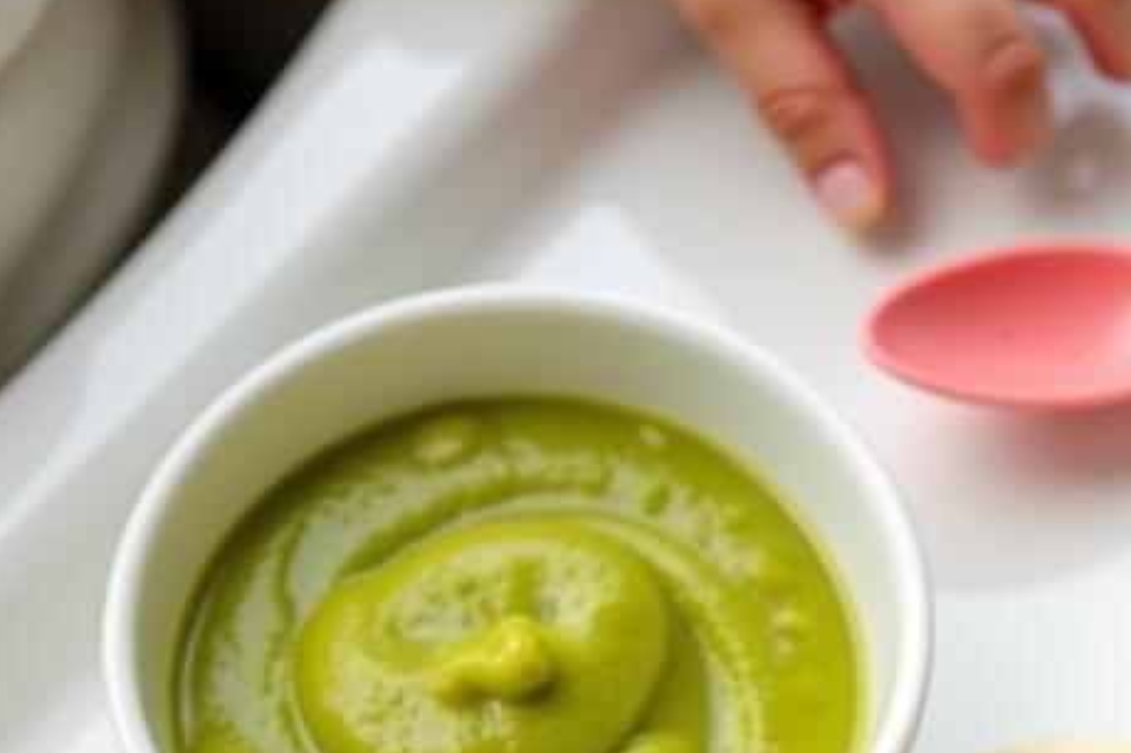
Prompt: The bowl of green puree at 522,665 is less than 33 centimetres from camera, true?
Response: No.

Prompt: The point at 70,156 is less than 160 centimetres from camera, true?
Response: Yes.

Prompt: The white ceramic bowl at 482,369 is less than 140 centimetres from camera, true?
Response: Yes.

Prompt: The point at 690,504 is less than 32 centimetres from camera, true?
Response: No.

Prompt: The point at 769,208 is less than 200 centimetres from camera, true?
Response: Yes.

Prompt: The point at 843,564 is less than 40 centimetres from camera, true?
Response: No.

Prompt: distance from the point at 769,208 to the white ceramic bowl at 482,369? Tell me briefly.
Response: That's roughly 6.2 centimetres.

